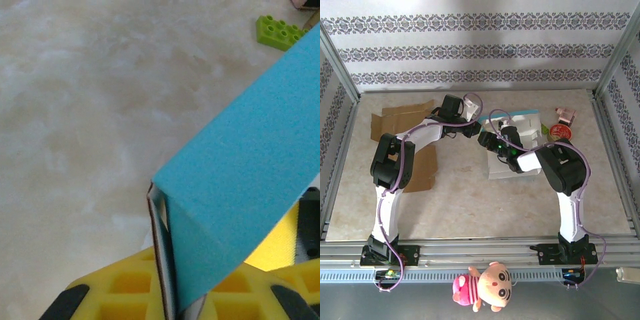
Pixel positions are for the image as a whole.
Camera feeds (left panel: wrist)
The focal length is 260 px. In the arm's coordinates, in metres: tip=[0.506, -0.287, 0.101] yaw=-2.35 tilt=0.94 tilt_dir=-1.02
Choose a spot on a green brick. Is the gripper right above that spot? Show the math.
Green brick: pixel (278, 30)
Going straight down, the gripper lands at: (179, 257)
Error right in the picture ≈ 0.131 m
Error up in the picture ≈ 0.243 m
Picture right, in the arm's axes = (cos(yaw), sin(yaw)) = (cos(-2.35), sin(-2.35)) = (-0.703, -0.711)
Picture up, in the arm's axes = (-sin(yaw), cos(yaw)) = (0.711, -0.703)
Move = error right × picture right + error up × picture up = 0.131 × (-0.703, -0.711) + 0.243 × (0.711, -0.703) = (0.081, -0.264) m
Goal = tip + move = (0.506, -0.287) + (0.081, -0.264) = (0.587, -0.551) m
Distance to move = √(0.081² + (-0.264)²) = 0.276 m
Lined up (within 0.02 m)? 0.276 ≥ 0.02, so no
